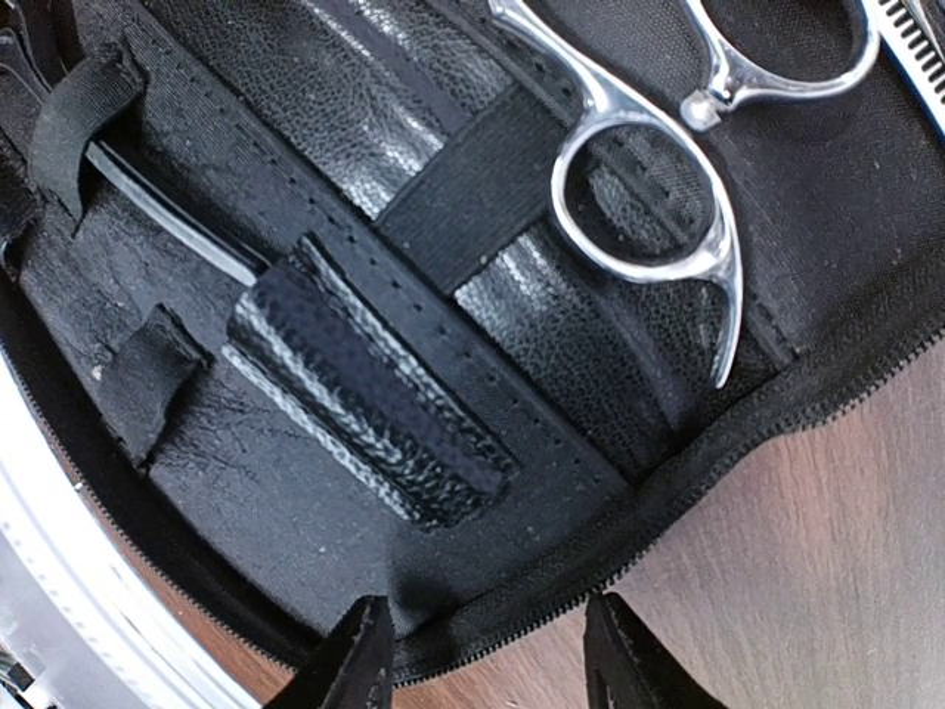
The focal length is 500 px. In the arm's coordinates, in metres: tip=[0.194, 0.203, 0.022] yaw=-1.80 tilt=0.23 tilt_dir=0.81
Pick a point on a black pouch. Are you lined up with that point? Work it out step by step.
Black pouch: pixel (281, 232)
Spot straight below the gripper: (492, 602)
Error right in the picture: about -0.033 m
Error up in the picture: about 0.076 m
Picture right, in the arm's axes = (cos(yaw), sin(yaw)) = (cos(-1.80), sin(-1.80)) = (-0.227, -0.974)
Picture up, in the arm's axes = (-sin(yaw), cos(yaw)) = (0.974, -0.227)
Move = error right * picture right + error up * picture up = -0.033 * (-0.227, -0.974) + 0.076 * (0.974, -0.227) = (0.082, 0.015) m
Goal = tip + move = (0.194, 0.203) + (0.082, 0.015) = (0.276, 0.218) m
Distance to move = sqrt(0.082^2 + 0.015^2) = 0.083 m
Lined up (within 0.02 m)? 0.083 >= 0.02, so no
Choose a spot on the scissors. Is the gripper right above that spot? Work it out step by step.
Scissors: pixel (736, 81)
Spot straight below the gripper: (492, 602)
Error right in the picture: about 0.037 m
Error up in the picture: about 0.098 m
Picture right, in the arm's axes = (cos(yaw), sin(yaw)) = (cos(-1.80), sin(-1.80)) = (-0.227, -0.974)
Picture up, in the arm's axes = (-sin(yaw), cos(yaw)) = (0.974, -0.227)
Move = error right * picture right + error up * picture up = 0.037 * (-0.227, -0.974) + 0.098 * (0.974, -0.227) = (0.087, -0.058) m
Goal = tip + move = (0.194, 0.203) + (0.087, -0.058) = (0.281, 0.145) m
Distance to move = sqrt(0.087^2 + (-0.058)^2) = 0.105 m
Lined up (within 0.02 m)? 0.105 >= 0.02, so no
